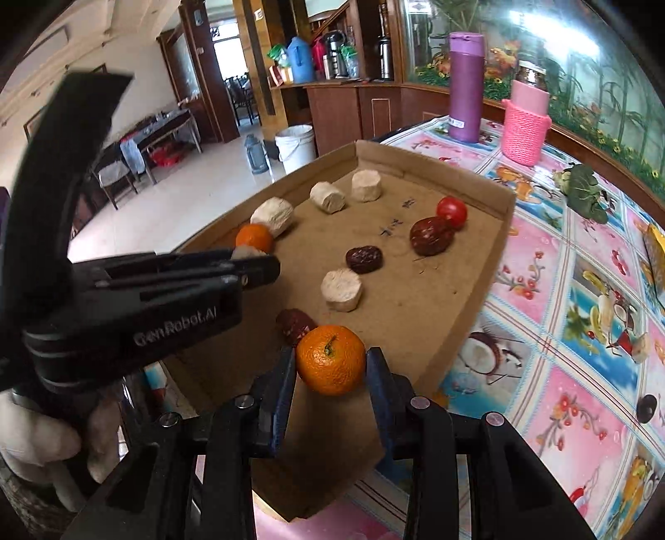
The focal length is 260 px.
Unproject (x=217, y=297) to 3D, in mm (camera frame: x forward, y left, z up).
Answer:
(77, 36, -4)

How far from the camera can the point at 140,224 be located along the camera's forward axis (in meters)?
1.94

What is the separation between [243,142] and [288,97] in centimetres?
152.1

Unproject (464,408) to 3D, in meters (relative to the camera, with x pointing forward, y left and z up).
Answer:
(0.123, -0.080, -0.072)

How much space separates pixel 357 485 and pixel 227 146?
365.2 cm

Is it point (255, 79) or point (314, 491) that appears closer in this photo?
point (314, 491)

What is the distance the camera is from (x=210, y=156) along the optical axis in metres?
2.69

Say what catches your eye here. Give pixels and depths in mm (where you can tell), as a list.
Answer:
- orange mandarin (331, 359): 111 mm
- cardboard tray (470, 258): 189 mm
- tablecloth (582, 332)

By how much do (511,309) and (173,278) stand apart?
213 millimetres

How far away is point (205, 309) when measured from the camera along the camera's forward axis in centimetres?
7.3

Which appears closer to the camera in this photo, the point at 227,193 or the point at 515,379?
the point at 515,379

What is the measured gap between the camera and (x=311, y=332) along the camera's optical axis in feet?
0.40

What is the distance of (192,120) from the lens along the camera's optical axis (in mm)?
2623

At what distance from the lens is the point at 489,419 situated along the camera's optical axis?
6.2 cm

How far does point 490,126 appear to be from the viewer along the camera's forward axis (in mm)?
399

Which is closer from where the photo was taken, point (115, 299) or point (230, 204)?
point (115, 299)

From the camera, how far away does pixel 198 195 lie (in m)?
2.02

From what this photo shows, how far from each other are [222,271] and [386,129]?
1.53 metres
